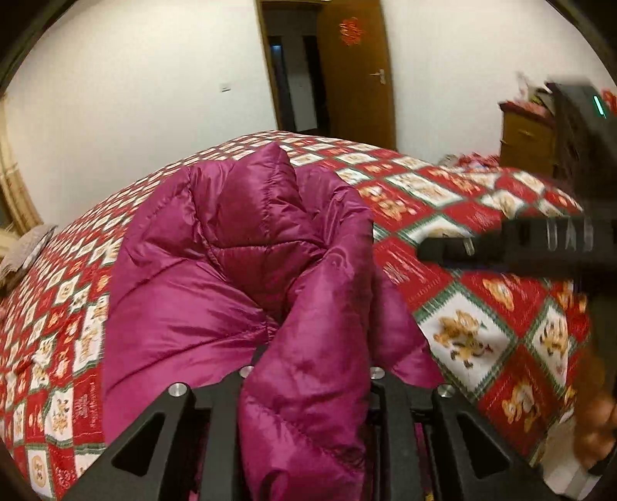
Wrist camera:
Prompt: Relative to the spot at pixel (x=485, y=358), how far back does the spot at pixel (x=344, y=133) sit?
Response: 7.6 ft

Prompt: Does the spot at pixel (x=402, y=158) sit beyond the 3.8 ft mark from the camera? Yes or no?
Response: no

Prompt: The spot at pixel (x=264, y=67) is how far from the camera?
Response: 5.4 ft

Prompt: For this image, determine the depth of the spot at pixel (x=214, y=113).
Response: 5.4 ft

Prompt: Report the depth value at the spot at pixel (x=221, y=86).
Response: 5.1 ft

